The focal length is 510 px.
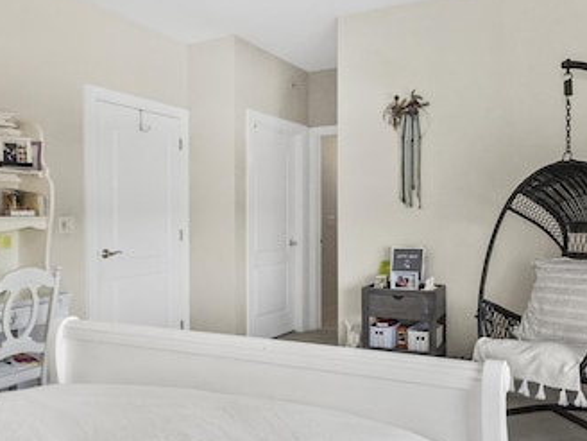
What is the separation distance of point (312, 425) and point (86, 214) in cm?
290

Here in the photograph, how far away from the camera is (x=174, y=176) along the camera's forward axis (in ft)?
14.1

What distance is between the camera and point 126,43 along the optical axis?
3916 millimetres

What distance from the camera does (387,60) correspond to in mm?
3468

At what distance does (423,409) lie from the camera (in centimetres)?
130

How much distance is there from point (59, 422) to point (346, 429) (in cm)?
68

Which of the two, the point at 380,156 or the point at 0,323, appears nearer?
the point at 0,323

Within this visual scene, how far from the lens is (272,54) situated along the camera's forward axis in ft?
15.1

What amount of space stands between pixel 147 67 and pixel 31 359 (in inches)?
89.2

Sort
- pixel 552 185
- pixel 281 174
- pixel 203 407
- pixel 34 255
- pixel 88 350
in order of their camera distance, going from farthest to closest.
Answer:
pixel 281 174 → pixel 34 255 → pixel 552 185 → pixel 88 350 → pixel 203 407

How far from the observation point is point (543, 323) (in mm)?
2511

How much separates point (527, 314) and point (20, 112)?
3187mm

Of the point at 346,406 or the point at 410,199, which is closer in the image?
the point at 346,406

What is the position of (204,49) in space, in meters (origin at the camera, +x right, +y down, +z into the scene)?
(-0.71, -1.43, 4.33)

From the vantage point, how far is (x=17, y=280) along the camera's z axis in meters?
2.69

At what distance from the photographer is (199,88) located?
4.38m

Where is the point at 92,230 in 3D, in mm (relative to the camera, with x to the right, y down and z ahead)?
(-1336, 58, 3702)

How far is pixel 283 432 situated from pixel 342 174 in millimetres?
2682

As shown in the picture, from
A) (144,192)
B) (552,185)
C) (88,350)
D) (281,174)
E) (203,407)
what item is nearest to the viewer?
(203,407)

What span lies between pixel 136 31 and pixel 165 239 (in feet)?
5.25

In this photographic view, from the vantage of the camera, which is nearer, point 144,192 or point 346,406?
point 346,406

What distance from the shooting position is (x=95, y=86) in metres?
3.70

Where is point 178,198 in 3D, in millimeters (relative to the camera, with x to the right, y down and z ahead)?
(-909, -192, 4337)
